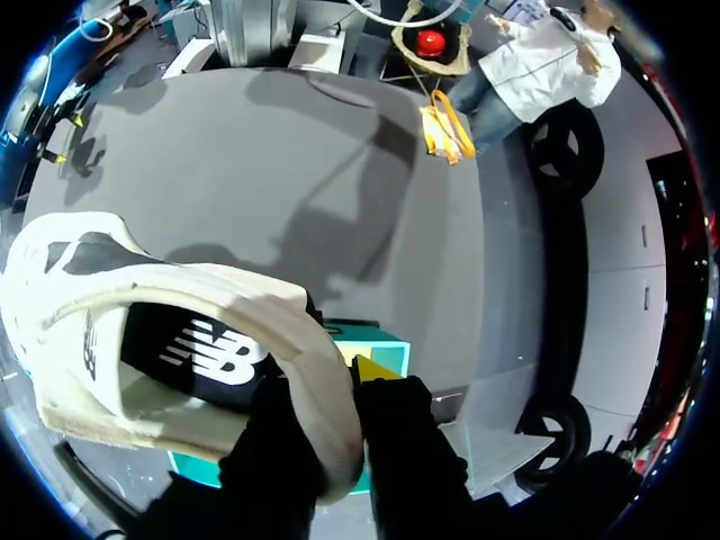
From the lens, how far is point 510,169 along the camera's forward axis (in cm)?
165.2

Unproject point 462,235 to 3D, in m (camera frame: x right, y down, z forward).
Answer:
(0.261, -0.079, 0.516)

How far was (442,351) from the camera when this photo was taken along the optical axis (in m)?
0.48

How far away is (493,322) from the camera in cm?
144.8

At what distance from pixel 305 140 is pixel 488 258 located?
1.49 meters

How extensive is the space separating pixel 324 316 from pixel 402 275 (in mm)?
173

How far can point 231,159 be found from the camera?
0.40 meters

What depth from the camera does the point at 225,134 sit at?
401 millimetres

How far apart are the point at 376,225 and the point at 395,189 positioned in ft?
0.31

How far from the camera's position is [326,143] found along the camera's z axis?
453mm

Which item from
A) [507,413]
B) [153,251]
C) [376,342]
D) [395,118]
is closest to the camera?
[376,342]

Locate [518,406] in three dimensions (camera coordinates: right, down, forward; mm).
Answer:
(1517, 1257, 1509)

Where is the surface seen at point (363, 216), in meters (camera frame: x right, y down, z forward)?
(0.023, -0.103, 0.459)

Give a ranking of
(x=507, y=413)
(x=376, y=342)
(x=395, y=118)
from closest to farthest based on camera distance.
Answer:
(x=376, y=342), (x=395, y=118), (x=507, y=413)

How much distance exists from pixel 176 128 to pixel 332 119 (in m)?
0.38

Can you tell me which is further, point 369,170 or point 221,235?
point 369,170

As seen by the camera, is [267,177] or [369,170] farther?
[369,170]

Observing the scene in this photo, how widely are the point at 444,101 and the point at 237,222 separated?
643 millimetres

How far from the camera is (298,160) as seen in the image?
17.17 inches

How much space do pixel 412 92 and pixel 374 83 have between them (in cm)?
11.5

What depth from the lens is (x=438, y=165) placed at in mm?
516

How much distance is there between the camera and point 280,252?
0.42 metres

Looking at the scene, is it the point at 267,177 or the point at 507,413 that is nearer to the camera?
the point at 267,177
